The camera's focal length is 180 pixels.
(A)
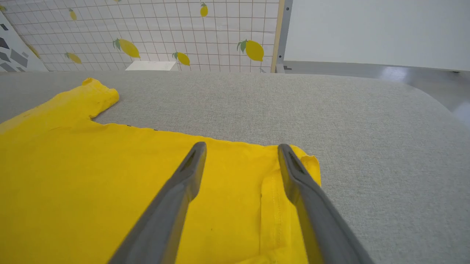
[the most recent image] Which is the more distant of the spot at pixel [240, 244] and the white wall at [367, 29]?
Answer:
the white wall at [367, 29]
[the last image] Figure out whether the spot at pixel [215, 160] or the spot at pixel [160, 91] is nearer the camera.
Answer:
the spot at pixel [215, 160]
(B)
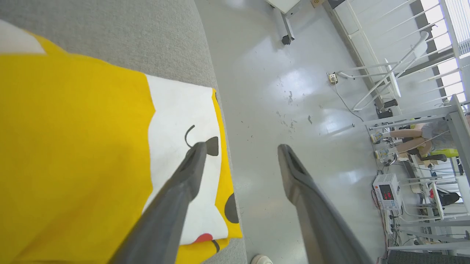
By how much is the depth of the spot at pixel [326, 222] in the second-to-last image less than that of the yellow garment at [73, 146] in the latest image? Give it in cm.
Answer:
4.9 cm
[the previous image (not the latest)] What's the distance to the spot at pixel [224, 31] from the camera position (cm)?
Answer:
~75.1 cm
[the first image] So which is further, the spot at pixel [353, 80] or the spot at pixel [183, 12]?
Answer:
the spot at pixel [183, 12]
